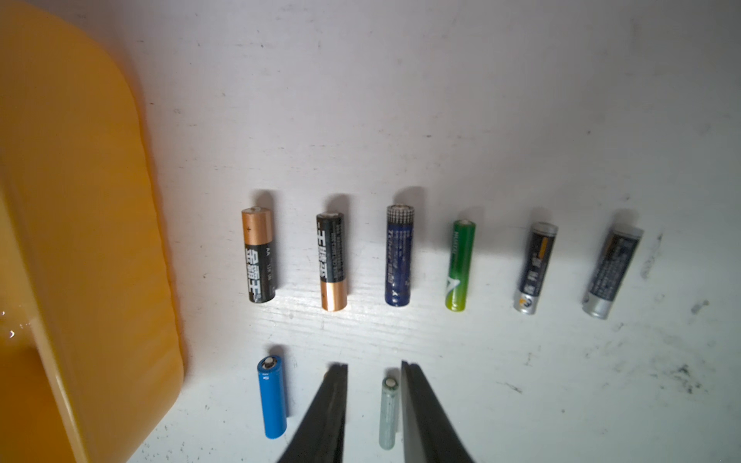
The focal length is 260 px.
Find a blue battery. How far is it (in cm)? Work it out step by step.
Pixel: (273, 397)
Edges: (268, 356), (277, 438)
Size in the image = √((277 - 268)² + (438 - 356)²) = 82 px
Actual size ≈ 5.3 cm
Distance from the camera = focal length · actual size / size in the image = 260 · 5.3 / 82 = 16.8 cm
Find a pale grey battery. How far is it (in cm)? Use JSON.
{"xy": [388, 413], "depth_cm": 15.6}
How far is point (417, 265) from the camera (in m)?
0.14
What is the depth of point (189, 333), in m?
0.17
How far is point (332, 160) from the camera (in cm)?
13.0
